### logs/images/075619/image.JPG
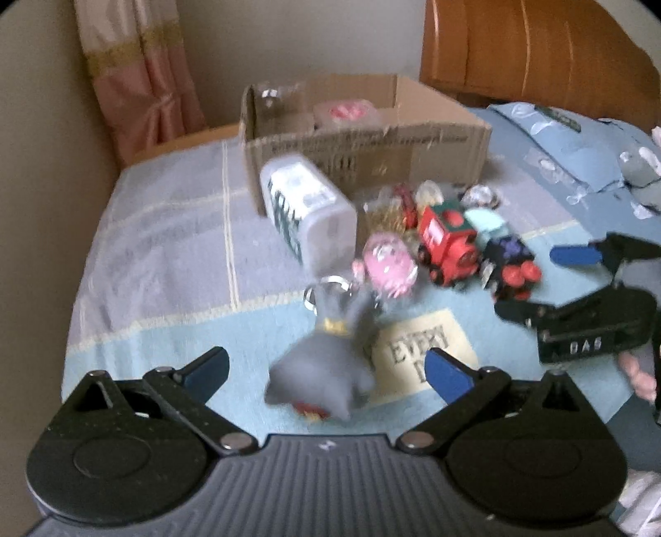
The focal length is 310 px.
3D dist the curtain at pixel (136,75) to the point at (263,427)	27.6 inches
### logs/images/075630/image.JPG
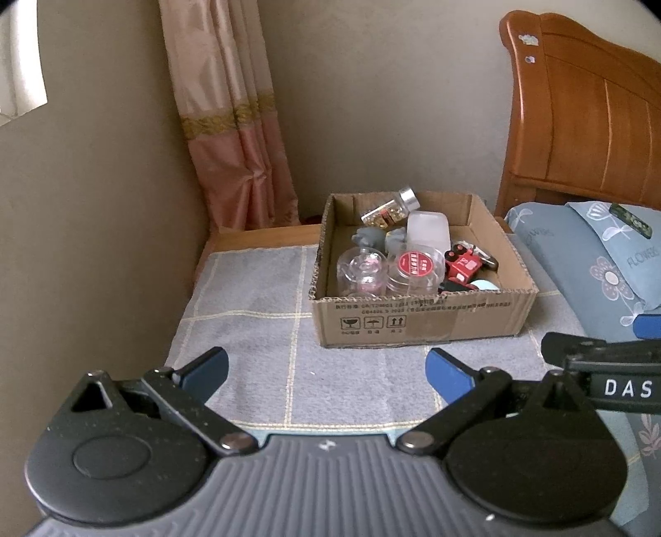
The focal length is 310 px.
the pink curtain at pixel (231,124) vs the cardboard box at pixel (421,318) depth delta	11.9 inches
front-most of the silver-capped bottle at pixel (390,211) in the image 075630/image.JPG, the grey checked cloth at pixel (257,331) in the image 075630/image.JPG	the grey checked cloth
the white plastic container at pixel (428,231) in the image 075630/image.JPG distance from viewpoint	16.2 inches
